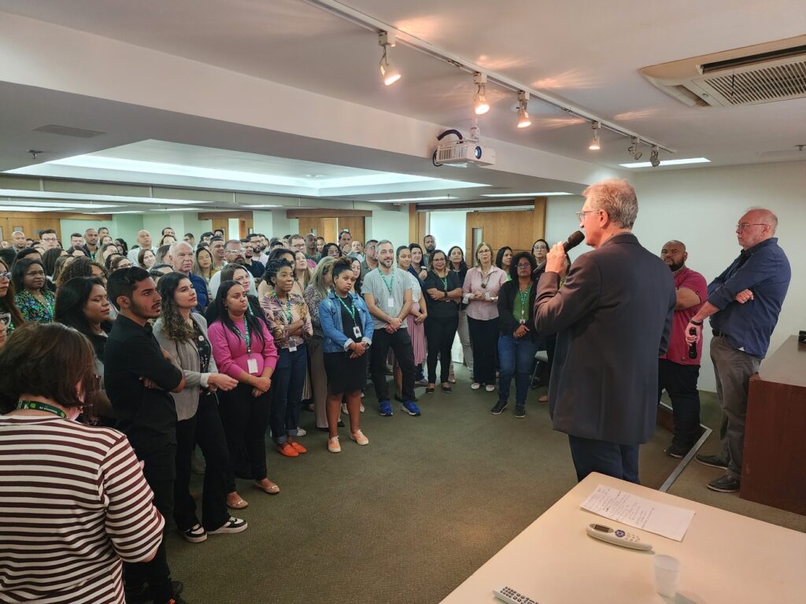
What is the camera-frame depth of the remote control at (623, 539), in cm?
155.4
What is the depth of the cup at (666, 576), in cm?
132.7
